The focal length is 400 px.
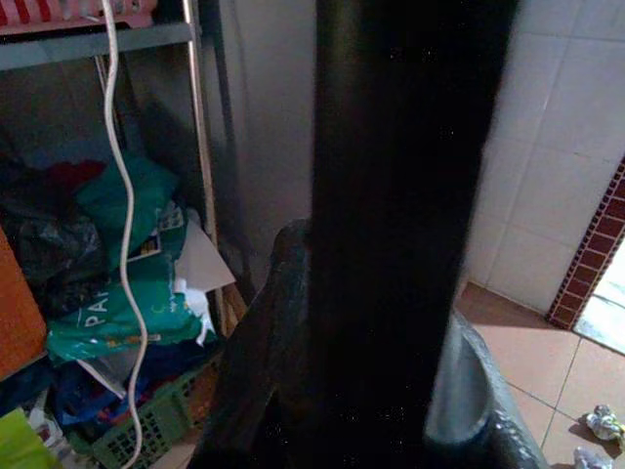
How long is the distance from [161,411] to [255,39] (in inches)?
26.18

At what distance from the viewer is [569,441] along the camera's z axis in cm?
85.1

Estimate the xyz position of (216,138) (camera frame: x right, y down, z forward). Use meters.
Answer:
(-0.171, -0.164, 0.687)

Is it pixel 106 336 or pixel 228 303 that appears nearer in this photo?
pixel 106 336

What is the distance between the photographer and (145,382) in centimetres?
70.0

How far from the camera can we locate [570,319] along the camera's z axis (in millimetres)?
1072

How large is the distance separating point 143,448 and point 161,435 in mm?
41

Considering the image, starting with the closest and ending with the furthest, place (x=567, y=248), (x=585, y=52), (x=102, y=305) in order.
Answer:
1. (x=102, y=305)
2. (x=585, y=52)
3. (x=567, y=248)

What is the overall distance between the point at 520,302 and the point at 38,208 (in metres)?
1.18

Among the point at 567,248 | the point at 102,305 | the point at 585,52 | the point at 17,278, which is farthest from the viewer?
the point at 567,248

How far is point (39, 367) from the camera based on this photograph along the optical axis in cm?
60.8

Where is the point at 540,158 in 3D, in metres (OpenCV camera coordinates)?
(0.538, -0.178, 0.945)

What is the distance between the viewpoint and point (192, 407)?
0.82 m

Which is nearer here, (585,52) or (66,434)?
(66,434)

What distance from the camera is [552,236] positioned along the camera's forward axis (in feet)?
3.31

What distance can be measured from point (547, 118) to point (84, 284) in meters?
0.98

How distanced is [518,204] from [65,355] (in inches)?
40.55

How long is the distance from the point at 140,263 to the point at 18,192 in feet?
0.64

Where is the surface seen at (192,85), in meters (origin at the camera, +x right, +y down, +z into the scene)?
(-0.182, -0.220, 0.590)

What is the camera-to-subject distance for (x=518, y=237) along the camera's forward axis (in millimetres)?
1079

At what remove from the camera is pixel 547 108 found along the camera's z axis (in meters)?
0.89

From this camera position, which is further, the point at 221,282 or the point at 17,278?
the point at 221,282

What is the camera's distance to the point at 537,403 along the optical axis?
0.92m
